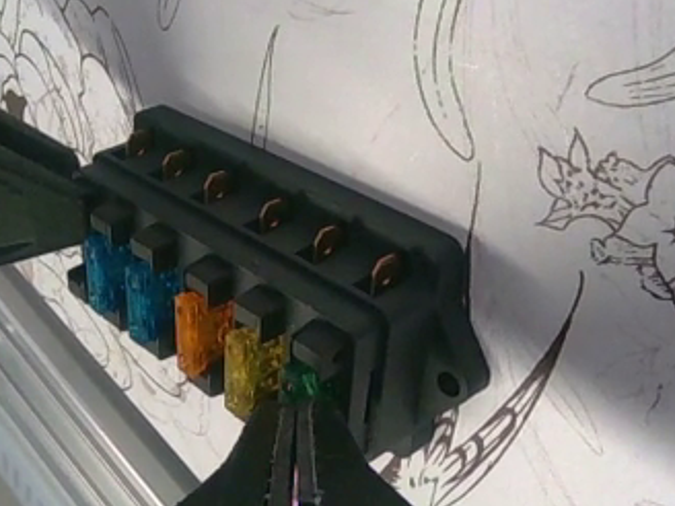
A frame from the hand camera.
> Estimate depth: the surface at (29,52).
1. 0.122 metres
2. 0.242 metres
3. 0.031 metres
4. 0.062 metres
2
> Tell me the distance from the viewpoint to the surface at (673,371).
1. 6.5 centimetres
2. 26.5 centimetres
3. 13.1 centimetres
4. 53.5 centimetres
3
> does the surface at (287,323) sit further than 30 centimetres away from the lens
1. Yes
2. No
2
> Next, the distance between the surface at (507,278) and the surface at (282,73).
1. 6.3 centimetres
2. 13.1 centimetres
1
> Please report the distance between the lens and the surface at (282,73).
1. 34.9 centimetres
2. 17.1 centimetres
2
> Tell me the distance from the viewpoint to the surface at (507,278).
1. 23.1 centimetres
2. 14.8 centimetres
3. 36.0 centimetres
2
